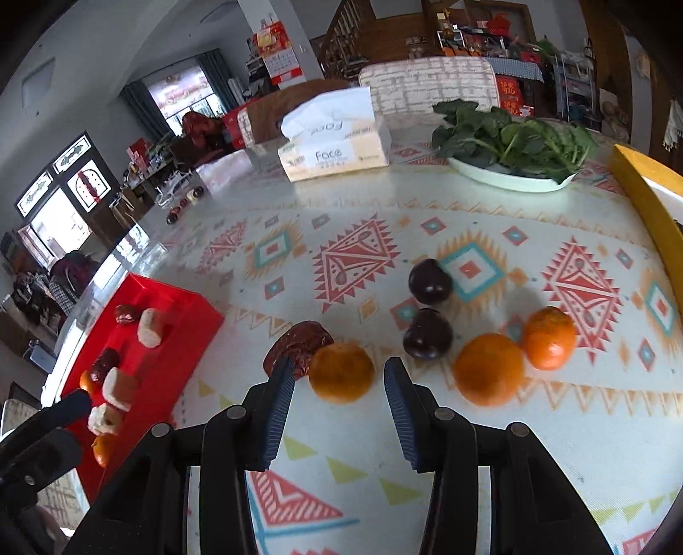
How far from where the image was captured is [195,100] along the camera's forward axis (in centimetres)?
419.8

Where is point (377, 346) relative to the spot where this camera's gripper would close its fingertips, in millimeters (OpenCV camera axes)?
(23, -5, 25)

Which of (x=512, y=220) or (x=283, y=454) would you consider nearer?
(x=283, y=454)

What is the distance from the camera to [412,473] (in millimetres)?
102

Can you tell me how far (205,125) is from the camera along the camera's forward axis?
2637mm

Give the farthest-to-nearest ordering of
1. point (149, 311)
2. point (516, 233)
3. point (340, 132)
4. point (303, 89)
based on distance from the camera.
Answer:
point (303, 89), point (340, 132), point (149, 311), point (516, 233)

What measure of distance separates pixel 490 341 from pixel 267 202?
323mm

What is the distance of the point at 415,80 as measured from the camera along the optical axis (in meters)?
0.535

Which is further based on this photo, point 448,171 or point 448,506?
point 448,171

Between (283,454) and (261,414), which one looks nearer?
(261,414)

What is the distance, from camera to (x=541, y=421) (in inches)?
3.62

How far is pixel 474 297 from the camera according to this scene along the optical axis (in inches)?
5.97

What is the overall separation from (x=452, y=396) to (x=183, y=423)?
188mm

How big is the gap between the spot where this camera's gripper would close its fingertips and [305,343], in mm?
25

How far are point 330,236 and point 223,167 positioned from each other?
568 mm

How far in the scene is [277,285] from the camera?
219 millimetres

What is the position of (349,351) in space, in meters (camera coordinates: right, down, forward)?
(0.006, 0.027, 0.123)

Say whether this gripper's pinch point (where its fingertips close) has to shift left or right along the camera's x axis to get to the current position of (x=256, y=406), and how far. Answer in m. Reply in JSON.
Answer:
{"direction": "left", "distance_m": 0.029}

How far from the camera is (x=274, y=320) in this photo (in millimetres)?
195

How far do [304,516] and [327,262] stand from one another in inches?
7.27

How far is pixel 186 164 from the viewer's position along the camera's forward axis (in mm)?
2764

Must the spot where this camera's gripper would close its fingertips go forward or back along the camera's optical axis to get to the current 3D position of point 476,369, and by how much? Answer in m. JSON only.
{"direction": "back", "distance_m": 0.029}

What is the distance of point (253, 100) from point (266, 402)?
3117 millimetres

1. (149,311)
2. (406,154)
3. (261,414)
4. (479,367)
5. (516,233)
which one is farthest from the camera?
(406,154)

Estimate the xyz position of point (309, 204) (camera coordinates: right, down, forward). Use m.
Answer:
(-0.033, -0.105, 0.292)

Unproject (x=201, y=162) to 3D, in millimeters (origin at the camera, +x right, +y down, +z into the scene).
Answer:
(-1814, -1769, 2825)

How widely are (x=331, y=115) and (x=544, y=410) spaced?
366 mm
